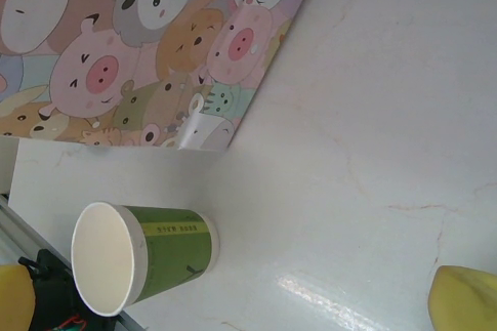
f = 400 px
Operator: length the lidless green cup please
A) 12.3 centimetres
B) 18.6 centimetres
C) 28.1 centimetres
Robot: A
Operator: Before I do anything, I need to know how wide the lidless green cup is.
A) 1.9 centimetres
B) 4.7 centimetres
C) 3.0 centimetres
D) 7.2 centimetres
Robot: D
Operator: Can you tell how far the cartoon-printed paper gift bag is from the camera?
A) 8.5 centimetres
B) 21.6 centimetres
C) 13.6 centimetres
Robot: B
